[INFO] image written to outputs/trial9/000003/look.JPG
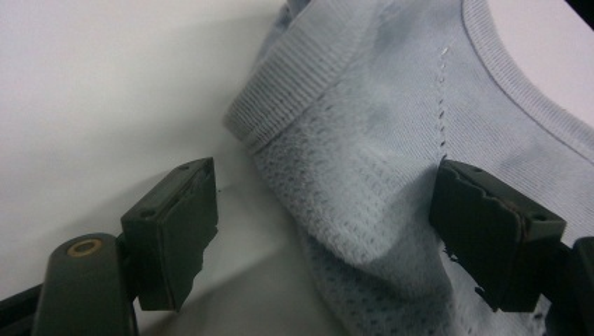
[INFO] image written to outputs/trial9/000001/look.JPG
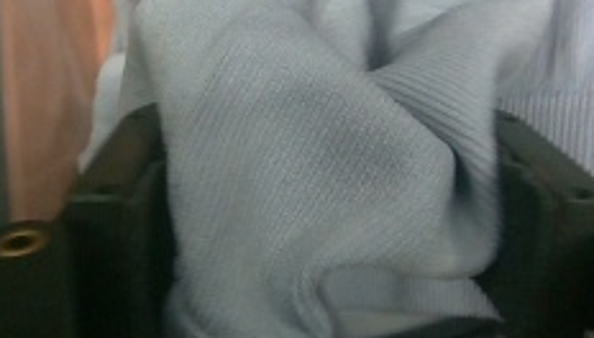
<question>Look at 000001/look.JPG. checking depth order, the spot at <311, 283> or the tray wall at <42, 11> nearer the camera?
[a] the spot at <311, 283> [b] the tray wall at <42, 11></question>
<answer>[a]</answer>
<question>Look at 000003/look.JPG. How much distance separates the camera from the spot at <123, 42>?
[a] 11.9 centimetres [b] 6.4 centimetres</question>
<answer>[a]</answer>
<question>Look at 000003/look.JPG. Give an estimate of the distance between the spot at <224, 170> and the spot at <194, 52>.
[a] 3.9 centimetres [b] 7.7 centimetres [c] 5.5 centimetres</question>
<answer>[c]</answer>
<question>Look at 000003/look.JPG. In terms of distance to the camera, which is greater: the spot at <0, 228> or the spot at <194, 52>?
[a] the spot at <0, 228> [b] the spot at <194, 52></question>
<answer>[b]</answer>
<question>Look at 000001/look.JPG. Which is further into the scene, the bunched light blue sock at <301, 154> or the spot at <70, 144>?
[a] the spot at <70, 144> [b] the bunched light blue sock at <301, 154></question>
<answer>[a]</answer>
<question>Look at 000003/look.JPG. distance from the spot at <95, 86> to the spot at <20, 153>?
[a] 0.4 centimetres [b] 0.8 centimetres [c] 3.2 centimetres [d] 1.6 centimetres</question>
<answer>[c]</answer>
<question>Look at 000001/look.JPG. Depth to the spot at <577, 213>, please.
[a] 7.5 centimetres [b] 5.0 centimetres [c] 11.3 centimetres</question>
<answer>[a]</answer>
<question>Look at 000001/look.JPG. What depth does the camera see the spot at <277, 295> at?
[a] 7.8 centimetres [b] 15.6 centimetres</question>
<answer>[a]</answer>
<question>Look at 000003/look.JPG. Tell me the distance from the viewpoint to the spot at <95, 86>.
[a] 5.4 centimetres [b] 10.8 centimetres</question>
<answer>[b]</answer>
